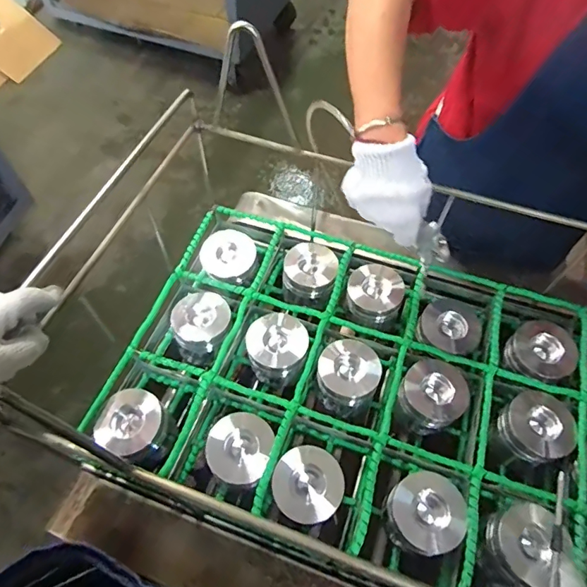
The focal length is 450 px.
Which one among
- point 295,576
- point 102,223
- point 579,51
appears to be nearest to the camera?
point 579,51

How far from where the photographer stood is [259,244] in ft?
2.658

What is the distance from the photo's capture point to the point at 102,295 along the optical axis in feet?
5.283

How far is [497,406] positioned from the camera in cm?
69.6

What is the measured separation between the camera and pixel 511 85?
0.588 metres

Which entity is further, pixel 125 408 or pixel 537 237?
pixel 537 237

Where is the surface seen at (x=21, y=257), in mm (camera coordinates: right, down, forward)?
(-1116, -146, 1837)

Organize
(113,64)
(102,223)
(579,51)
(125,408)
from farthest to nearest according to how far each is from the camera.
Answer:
(113,64)
(102,223)
(125,408)
(579,51)

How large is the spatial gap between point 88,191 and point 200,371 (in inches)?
63.83

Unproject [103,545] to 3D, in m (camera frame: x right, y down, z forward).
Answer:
(-0.257, 0.340, 0.604)

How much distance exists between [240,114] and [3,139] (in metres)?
1.070

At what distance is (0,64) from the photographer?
2.191m

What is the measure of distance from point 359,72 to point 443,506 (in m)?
0.550

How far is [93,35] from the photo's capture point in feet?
7.492

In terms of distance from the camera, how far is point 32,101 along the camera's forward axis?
7.015 feet

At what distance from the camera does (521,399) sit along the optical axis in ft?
2.154

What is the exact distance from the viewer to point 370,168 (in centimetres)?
52.5

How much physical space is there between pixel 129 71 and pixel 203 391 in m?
2.064

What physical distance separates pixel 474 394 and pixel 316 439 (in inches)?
10.24

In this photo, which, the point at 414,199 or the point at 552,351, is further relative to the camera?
the point at 552,351

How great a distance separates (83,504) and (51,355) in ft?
3.248

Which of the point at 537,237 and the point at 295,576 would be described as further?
the point at 537,237

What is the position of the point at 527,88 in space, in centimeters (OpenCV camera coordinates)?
(29.8, -26.1, 57.1)
